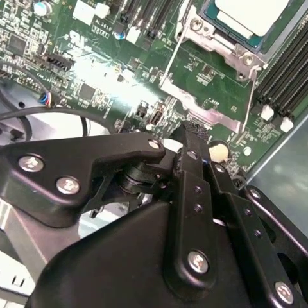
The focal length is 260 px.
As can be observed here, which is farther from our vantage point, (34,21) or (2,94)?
(2,94)

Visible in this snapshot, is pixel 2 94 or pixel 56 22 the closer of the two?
pixel 56 22

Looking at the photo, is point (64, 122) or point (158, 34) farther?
point (64, 122)

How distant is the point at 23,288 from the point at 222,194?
0.649 feet

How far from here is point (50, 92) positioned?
21.3cm

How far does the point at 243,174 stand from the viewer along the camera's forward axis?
0.789 ft

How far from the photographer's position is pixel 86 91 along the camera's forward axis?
0.690 ft

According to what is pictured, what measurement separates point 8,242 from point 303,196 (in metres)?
0.189

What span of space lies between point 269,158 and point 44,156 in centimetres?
20.1

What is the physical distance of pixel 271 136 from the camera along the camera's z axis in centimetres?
21.9

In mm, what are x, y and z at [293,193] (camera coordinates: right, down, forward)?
(105, 30, 184)

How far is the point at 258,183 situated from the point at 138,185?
148 mm

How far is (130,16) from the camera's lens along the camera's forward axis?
17.5 centimetres

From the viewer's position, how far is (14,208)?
0.224 feet

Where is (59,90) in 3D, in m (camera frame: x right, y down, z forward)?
(-0.076, -0.051, 0.211)

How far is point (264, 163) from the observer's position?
22.6cm

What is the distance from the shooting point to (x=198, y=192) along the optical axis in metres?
0.091

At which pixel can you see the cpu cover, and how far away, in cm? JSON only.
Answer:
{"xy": [207, 115], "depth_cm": 21.3}
